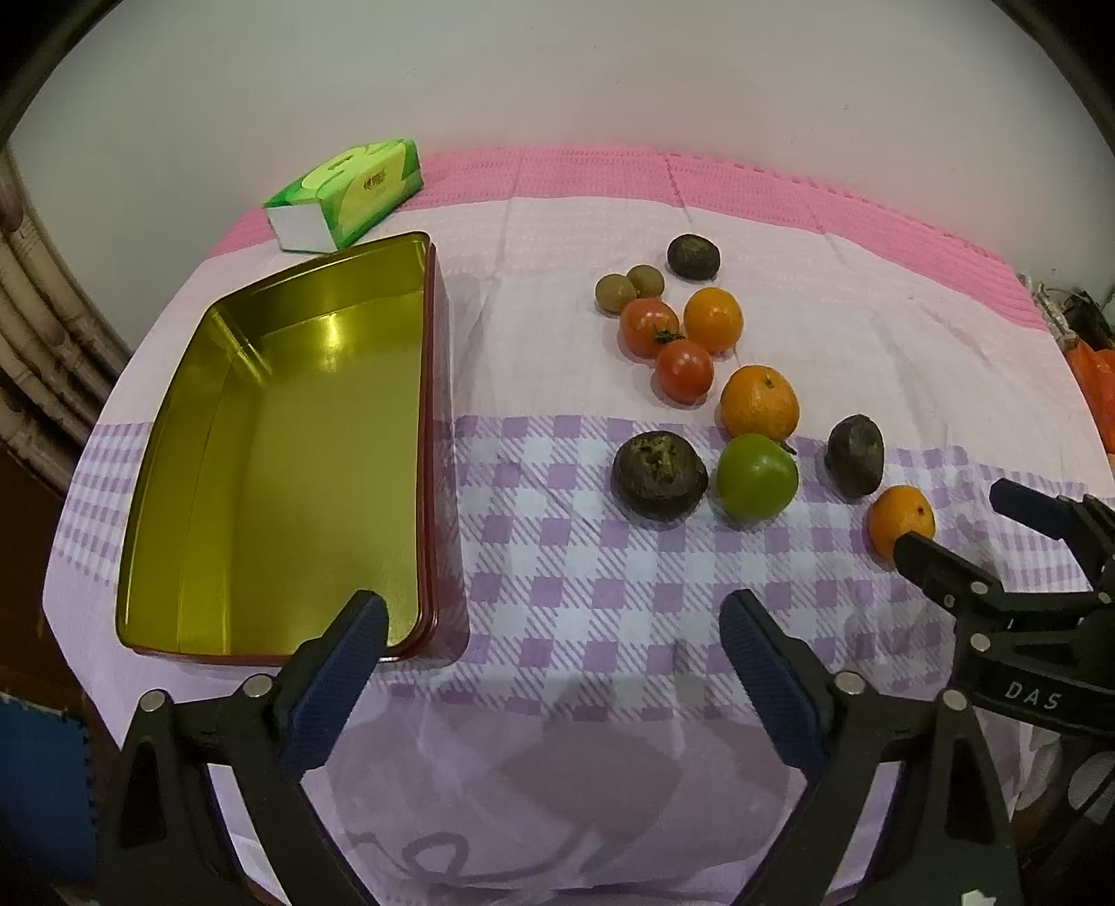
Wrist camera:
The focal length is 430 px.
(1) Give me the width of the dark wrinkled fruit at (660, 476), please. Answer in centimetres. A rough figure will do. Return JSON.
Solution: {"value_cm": 4}
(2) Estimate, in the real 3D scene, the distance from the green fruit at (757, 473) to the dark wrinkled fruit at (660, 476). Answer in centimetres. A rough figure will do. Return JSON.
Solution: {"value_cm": 4}
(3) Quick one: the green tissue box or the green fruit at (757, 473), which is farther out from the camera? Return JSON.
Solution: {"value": "green tissue box"}
